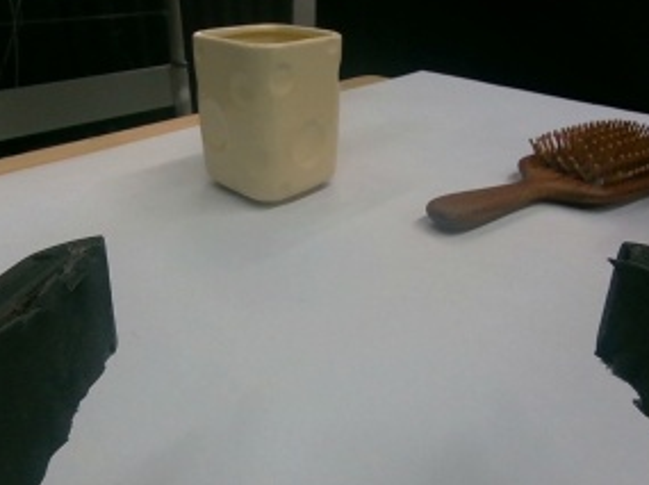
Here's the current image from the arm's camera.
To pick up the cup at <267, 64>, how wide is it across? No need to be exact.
about 10 cm
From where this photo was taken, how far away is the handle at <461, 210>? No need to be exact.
about 32 cm
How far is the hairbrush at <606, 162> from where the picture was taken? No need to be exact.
about 36 cm
